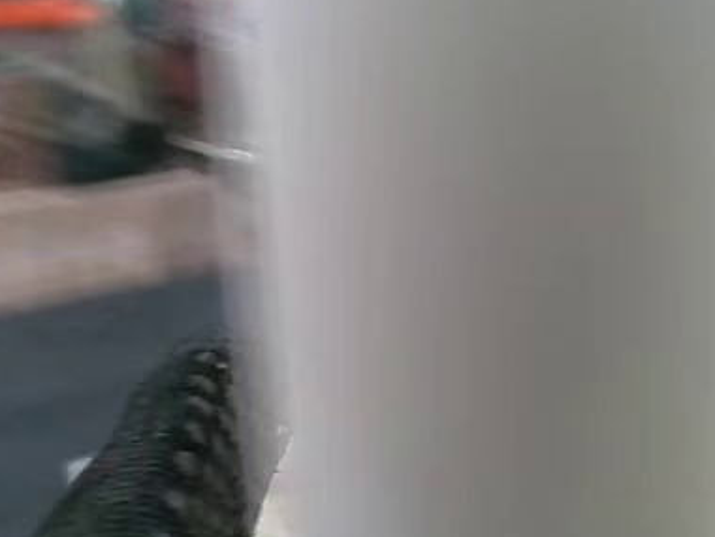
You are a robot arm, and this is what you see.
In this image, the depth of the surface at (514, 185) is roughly 4.9 centimeters.
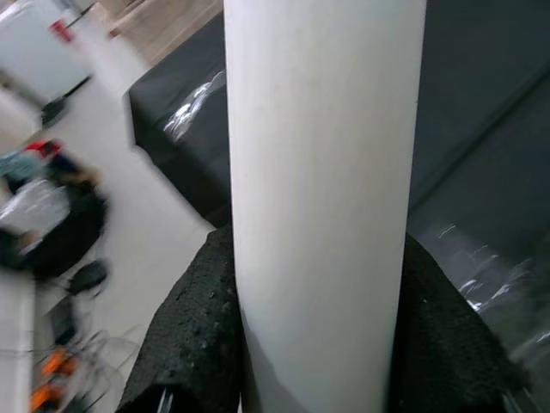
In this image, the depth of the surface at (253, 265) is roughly 6.1 centimeters.
